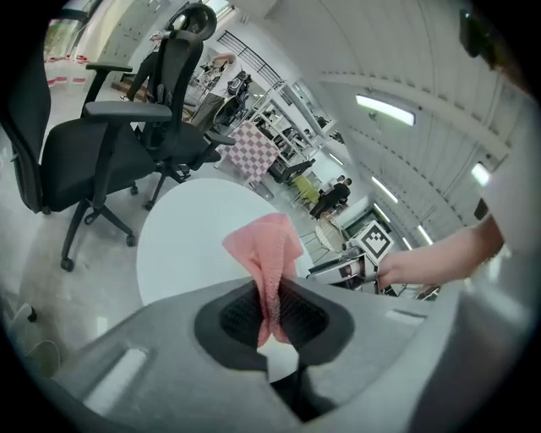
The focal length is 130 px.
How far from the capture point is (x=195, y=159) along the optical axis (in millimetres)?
717

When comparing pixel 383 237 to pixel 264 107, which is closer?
pixel 383 237

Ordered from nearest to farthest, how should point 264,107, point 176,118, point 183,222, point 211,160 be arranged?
point 183,222 < point 176,118 < point 211,160 < point 264,107

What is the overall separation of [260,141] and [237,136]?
0.296 metres

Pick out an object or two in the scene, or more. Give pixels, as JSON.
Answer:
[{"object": "pink cloth", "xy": [270, 249]}]

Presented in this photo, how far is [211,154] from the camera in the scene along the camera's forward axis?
842mm

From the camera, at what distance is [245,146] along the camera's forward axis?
1.546m

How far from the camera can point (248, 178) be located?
1.855 meters

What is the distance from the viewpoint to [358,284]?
204mm

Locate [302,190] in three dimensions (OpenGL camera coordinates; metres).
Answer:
(1.012, 0.702, -3.788)

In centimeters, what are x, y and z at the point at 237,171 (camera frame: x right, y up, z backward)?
(-54.8, 75.7, -218.3)

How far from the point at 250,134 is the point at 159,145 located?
119.1 centimetres

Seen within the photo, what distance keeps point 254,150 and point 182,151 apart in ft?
3.700

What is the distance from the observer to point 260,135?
1467mm

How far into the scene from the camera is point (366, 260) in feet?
0.660

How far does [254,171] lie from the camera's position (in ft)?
5.843

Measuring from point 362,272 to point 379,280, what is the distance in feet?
0.138
